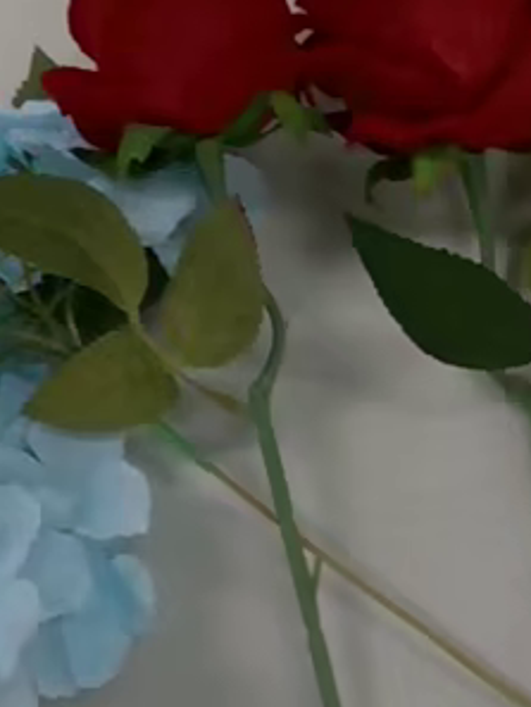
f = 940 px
point (425, 63)/point (334, 167) farther from lens	point (334, 167)
point (472, 65)/point (103, 389) farther from lens	point (103, 389)
point (51, 386) distance from lens	11.3 inches
direct distance point (334, 167)–point (51, 386)	4.8 inches
Euclidean point (425, 63)–point (103, 389)	5.3 inches
point (315, 355) observed depth	12.7 inches
